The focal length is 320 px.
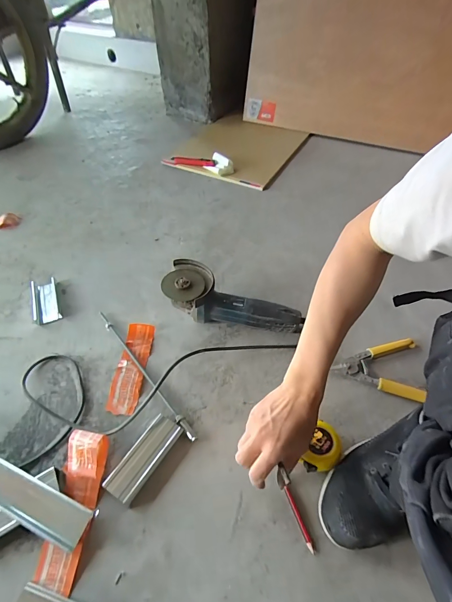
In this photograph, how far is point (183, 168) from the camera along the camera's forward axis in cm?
106.4

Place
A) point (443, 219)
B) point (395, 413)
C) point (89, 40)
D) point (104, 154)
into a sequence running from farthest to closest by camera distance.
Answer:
point (89, 40) → point (104, 154) → point (395, 413) → point (443, 219)

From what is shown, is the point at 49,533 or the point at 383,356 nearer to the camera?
the point at 49,533

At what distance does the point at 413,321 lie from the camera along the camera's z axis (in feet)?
2.182

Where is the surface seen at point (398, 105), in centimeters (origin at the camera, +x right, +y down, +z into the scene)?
(60.9, -68.8, 112.2)

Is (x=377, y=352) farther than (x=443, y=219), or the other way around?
(x=377, y=352)

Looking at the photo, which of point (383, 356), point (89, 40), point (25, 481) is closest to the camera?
point (25, 481)

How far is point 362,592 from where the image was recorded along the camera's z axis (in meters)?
0.397

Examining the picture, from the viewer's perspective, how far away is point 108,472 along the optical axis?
483 mm

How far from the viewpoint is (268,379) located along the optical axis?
1.924 ft

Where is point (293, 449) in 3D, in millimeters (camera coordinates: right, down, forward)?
(89, 196, 422)

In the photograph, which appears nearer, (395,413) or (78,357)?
(395,413)

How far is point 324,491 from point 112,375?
1.306ft

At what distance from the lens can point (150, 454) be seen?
1.616 ft

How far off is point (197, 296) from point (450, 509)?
0.492 metres

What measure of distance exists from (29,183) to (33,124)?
38.5cm

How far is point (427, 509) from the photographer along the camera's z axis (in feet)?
0.546

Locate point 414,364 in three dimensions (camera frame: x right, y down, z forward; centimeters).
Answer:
(35.0, 11.8, 59.2)

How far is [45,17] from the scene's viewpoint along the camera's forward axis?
1065 millimetres

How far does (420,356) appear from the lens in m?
0.604

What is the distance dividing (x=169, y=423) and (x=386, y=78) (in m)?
1.292

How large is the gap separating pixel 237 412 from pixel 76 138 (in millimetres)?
1267

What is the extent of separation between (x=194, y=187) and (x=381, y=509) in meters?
0.896
